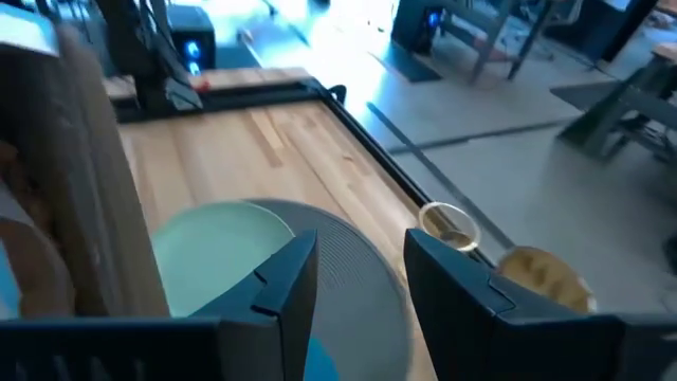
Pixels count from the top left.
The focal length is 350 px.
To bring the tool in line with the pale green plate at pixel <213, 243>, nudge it left.
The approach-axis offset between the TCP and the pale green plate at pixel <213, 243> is 34 centimeters.
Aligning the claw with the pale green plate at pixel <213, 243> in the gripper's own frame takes 18 centimeters left and 18 centimeters down.
